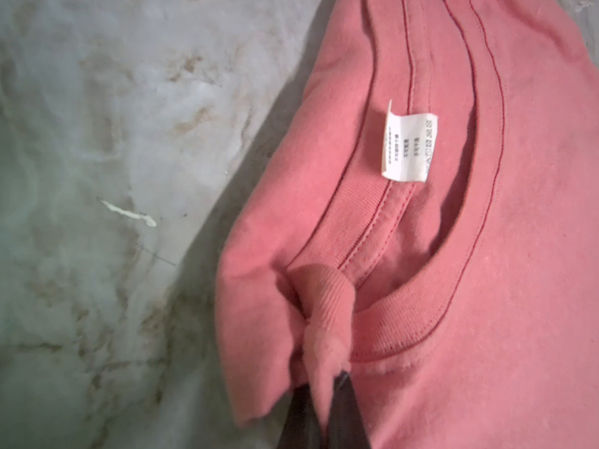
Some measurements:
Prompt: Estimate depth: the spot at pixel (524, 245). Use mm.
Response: That's 125 mm.

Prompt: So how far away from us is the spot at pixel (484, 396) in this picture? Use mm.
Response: About 106 mm from the camera.

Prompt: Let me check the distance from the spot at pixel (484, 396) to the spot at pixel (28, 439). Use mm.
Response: ~153 mm

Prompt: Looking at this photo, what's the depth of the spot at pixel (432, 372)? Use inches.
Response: The depth is 4 in.

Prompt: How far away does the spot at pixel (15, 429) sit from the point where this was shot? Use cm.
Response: The spot at pixel (15, 429) sits about 9 cm away.

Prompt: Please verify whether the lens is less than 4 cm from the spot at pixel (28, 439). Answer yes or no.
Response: No.

